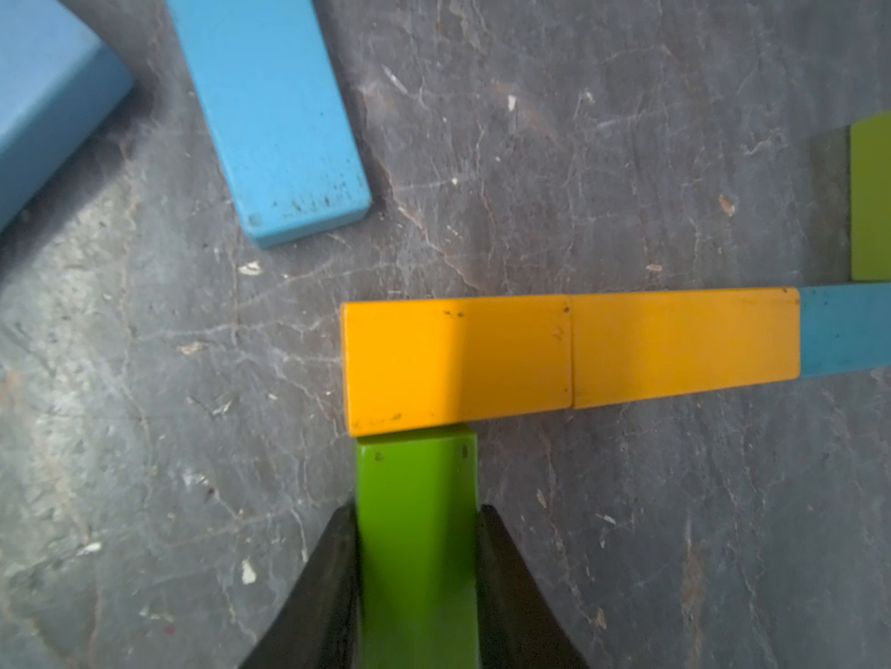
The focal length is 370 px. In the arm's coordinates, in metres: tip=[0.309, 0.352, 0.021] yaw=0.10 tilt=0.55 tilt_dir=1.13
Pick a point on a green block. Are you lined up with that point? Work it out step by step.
Green block: at (414, 475)
Where the gripper would land: (419, 537)
Error right in the image ~ -0.004 m
Error up in the image ~ 0.019 m
Image right, in the arm's axes = (cos(yaw), sin(yaw)) = (cos(0.10), sin(0.10)) = (0.995, 0.100)
Image up, in the arm's axes = (-sin(yaw), cos(yaw)) = (-0.100, 0.995)
Move = error right * image right + error up * image up = -0.004 * (0.995, 0.100) + 0.019 * (-0.100, 0.995) = (-0.006, 0.019) m
New position = tip + move = (0.309, 0.352) + (-0.006, 0.019) = (0.303, 0.371) m
Length of the move = sqrt((-0.006)**2 + 0.019**2) = 0.01992 m
Lined up (within 0.02 m)? 0.01992 < 0.02, so yes
